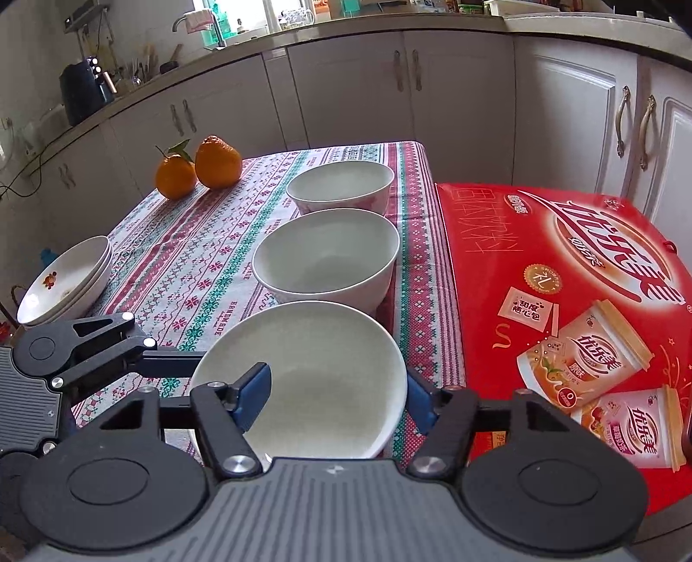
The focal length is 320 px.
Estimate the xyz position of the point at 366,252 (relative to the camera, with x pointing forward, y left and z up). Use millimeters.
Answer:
(262, -25, 36)

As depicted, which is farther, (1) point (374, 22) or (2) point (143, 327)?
(1) point (374, 22)

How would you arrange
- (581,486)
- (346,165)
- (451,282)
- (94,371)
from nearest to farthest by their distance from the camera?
1. (581,486)
2. (94,371)
3. (451,282)
4. (346,165)

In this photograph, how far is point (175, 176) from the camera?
49.4 cm

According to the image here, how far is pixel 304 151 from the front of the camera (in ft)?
1.873

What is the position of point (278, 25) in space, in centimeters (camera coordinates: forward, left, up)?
(104.8, 25.7, 122.2)

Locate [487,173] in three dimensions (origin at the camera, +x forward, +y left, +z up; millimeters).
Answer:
(1057, -573, 469)

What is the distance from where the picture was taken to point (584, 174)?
1.798 feet

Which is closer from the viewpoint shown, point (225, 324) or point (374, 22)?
point (225, 324)

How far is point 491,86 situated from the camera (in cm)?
82.2

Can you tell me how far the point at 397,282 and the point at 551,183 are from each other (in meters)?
0.805

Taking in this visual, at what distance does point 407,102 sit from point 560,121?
51.9 cm

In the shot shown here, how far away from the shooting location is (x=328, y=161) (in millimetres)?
513

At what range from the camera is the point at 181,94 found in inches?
36.83

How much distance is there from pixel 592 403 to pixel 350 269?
225 mm

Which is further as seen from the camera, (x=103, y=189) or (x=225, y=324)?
(x=103, y=189)

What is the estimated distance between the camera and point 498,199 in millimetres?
358

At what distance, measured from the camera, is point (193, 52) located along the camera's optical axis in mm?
1167

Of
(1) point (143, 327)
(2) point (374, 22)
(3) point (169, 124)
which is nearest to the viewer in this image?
(1) point (143, 327)

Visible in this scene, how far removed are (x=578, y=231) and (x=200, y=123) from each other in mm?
1240

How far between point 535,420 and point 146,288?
1.270 ft

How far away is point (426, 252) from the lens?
288 millimetres

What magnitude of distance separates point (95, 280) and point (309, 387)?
32.0cm
